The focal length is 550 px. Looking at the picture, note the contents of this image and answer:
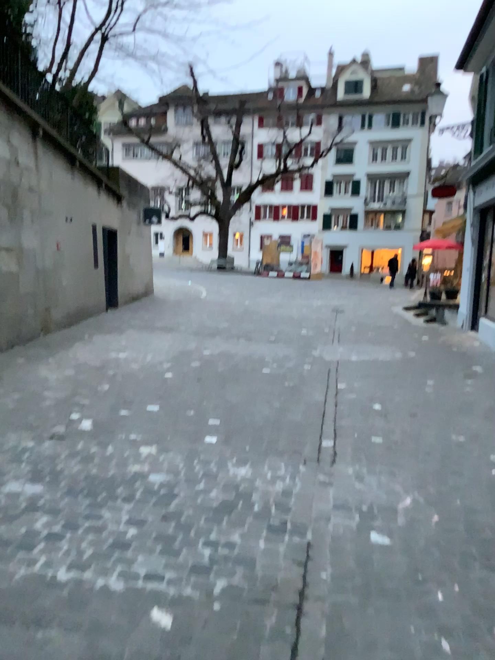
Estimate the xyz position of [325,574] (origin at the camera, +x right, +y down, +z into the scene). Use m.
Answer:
(0.33, 1.07, 2.31)

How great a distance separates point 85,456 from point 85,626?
166 cm

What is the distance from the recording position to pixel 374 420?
4.61 meters

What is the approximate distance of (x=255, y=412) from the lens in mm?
4707

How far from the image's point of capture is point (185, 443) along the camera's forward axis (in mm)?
3855

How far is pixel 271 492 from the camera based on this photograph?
3.12m

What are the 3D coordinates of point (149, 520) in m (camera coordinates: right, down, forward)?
(-0.48, 0.98, 2.70)

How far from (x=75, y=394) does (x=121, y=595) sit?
9.90 ft

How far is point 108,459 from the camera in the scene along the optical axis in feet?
11.4

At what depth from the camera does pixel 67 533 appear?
254 cm

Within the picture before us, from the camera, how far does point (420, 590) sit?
2.19 metres

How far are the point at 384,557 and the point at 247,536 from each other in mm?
633

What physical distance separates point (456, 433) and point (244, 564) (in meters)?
2.45

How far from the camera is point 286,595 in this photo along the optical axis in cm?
216

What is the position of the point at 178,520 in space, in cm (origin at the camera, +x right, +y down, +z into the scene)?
(-34, 99, 271)

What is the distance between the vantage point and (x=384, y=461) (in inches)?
144
